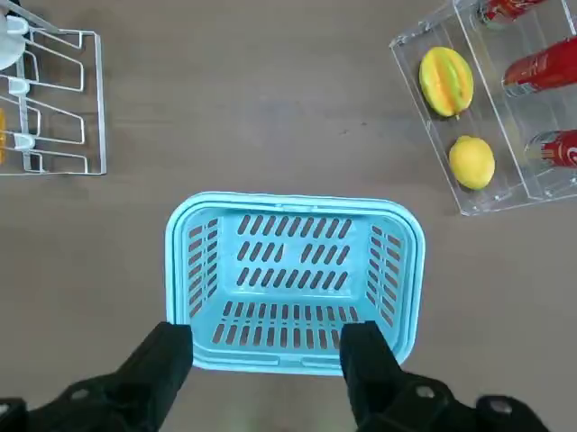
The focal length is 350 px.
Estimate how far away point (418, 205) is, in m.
0.599
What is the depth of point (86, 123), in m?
0.583
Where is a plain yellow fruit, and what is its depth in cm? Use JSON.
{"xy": [471, 161], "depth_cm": 53.3}
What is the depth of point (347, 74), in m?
0.565
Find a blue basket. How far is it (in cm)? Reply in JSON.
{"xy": [292, 280], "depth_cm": 62.2}
